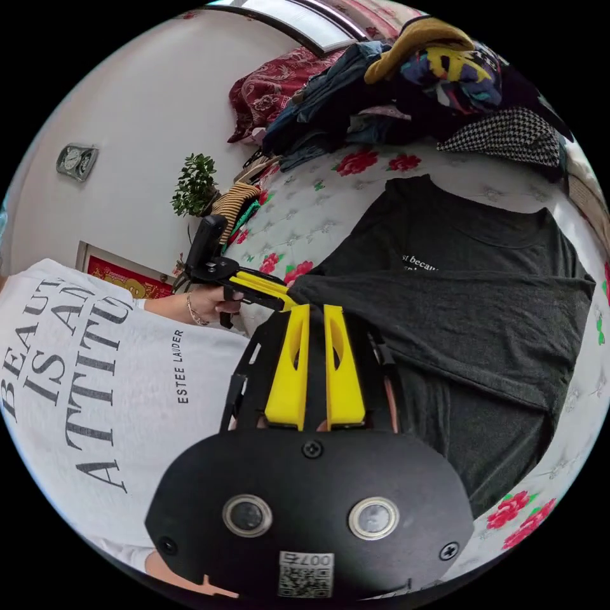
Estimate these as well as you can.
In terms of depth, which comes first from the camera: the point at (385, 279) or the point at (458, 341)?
the point at (458, 341)

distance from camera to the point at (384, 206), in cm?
about 32.4cm

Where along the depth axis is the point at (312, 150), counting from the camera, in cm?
about 63.1cm

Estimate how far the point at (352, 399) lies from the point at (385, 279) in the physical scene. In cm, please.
about 25.5cm

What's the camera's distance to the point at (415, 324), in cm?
about 23.2cm

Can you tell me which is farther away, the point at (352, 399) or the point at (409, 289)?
the point at (409, 289)

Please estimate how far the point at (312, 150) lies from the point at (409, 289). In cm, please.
about 80.9cm

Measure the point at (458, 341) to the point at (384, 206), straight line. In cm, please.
about 30.1cm

